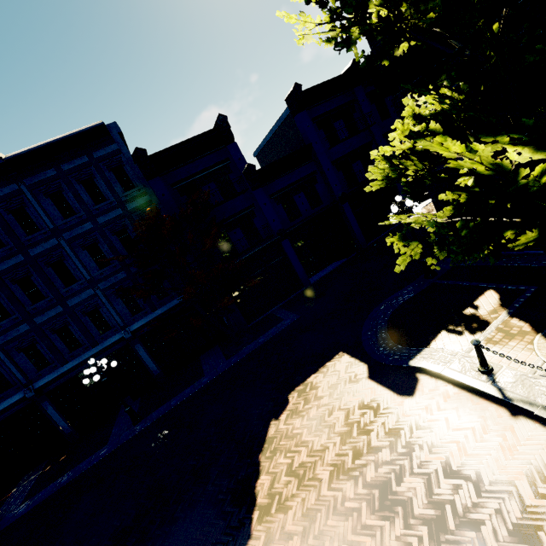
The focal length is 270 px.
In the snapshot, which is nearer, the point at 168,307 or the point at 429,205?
the point at 168,307

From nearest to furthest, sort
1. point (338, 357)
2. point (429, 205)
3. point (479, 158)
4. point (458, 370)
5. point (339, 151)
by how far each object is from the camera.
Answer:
point (479, 158)
point (458, 370)
point (338, 357)
point (339, 151)
point (429, 205)

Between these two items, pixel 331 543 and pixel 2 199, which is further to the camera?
pixel 2 199

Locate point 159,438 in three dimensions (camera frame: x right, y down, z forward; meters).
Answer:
(-4.51, 6.61, 10.88)

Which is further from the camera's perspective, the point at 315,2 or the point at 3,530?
the point at 3,530

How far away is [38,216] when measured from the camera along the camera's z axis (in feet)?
44.8

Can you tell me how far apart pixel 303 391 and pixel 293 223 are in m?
11.4

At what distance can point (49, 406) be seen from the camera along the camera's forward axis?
1400 cm

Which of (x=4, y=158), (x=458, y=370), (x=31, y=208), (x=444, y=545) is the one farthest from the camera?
(x=31, y=208)

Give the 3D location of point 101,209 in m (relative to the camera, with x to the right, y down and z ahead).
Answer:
(-9.16, -3.39, 14.55)

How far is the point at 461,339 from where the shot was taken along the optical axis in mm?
7613

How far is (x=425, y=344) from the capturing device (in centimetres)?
820

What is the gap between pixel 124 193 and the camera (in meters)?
14.8

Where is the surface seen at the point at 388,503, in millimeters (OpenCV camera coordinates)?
(2159, 4309, 5098)

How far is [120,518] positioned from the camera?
8.11 metres

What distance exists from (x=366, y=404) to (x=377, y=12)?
852 centimetres

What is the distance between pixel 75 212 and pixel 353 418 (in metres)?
15.8

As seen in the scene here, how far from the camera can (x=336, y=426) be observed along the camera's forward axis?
7.23 meters

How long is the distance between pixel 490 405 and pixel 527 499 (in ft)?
5.90

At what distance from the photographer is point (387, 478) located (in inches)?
216

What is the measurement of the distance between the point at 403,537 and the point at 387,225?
18920 millimetres

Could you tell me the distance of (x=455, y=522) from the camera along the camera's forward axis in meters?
4.41

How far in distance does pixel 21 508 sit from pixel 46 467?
240 cm
